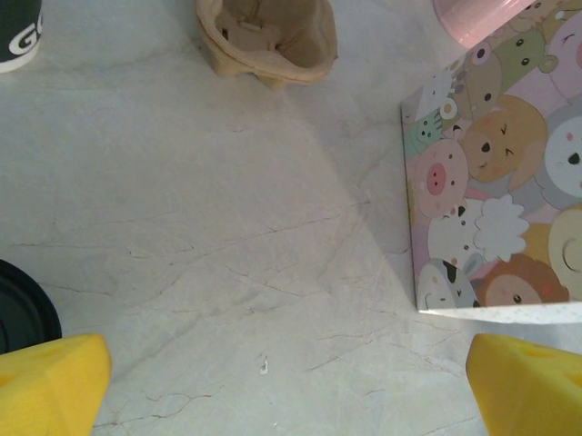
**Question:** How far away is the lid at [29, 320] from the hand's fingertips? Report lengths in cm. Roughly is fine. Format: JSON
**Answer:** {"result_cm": 14}

